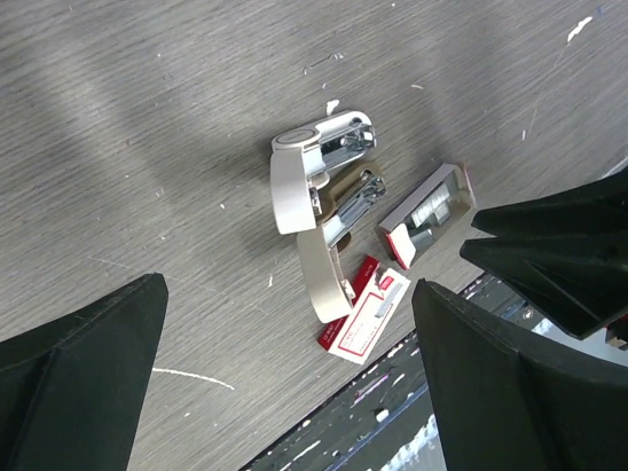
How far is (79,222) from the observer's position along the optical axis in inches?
7.83

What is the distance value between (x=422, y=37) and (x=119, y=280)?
222 millimetres

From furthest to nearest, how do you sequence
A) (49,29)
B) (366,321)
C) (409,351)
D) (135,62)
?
1. (409,351)
2. (366,321)
3. (135,62)
4. (49,29)

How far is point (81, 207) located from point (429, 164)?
0.218m

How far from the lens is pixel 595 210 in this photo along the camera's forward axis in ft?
0.795

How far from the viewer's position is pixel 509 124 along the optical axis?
342 millimetres

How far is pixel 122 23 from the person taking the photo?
0.605 feet

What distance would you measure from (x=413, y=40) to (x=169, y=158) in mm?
162

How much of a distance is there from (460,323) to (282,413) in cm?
22.9

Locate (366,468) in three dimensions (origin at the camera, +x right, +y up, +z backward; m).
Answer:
(0.043, -0.194, -0.375)

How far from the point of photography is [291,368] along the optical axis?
0.978 feet

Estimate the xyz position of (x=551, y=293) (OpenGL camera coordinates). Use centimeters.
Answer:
(13.6, -3.4, -26.2)

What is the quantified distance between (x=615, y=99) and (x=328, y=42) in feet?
1.041

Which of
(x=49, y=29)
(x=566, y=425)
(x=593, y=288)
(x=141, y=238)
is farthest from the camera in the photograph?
(x=593, y=288)

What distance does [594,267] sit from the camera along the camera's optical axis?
0.233m

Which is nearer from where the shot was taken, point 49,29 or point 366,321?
point 49,29

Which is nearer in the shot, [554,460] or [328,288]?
[554,460]

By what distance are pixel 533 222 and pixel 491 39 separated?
0.131 metres

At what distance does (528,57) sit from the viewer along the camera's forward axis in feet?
1.089

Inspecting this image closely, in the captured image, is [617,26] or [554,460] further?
[617,26]

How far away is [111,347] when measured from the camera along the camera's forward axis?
10.3cm

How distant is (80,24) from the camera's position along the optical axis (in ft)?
0.579

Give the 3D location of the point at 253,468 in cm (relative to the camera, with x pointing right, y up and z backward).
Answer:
(-4.2, -16.1, -30.8)
